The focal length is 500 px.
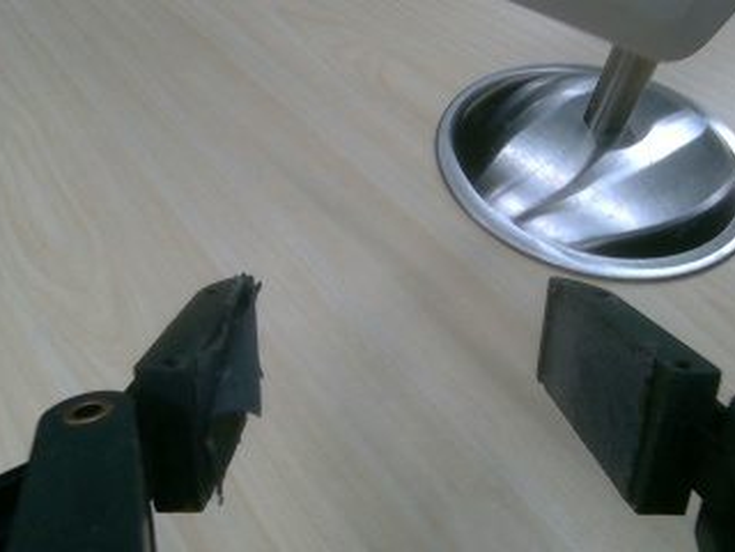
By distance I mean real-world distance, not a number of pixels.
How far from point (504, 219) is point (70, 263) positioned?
18.4 cm

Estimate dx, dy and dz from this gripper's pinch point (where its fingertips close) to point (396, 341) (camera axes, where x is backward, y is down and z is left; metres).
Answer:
(-0.074, 0.018, -0.005)

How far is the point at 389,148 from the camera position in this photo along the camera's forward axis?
0.800 feet

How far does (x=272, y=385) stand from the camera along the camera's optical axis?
17.7cm

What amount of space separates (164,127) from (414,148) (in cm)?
12.7

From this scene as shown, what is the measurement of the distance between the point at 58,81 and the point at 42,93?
0.011 meters

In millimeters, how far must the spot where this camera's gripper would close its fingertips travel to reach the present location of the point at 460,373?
78

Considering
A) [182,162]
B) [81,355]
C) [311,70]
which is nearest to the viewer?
[81,355]

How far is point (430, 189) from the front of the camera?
229 millimetres

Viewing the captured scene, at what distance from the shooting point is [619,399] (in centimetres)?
7.8

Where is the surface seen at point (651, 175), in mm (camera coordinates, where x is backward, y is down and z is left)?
(-230, -46, -129)

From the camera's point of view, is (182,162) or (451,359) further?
(182,162)

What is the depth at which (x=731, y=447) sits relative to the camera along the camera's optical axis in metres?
0.063

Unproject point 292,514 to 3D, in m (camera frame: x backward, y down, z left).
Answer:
(-0.154, 0.074, 0.023)

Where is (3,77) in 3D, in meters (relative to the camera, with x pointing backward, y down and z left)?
(-0.273, -0.112, 0.205)

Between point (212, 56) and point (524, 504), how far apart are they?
0.272 metres

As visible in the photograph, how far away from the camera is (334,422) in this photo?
6.70 inches

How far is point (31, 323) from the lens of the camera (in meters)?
0.190

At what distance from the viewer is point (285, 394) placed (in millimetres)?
175

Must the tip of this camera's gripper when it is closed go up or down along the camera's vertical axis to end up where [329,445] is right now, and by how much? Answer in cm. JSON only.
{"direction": "down", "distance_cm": 5.0}

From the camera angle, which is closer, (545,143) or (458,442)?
(458,442)

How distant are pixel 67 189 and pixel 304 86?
0.130m

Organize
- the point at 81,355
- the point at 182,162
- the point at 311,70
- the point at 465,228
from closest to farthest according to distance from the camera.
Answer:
1. the point at 81,355
2. the point at 465,228
3. the point at 182,162
4. the point at 311,70

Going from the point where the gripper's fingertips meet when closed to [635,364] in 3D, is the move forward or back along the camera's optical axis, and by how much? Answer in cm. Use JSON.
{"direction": "back", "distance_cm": 3.8}

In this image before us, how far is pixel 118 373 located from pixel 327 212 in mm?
106

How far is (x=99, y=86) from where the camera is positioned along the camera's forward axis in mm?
268
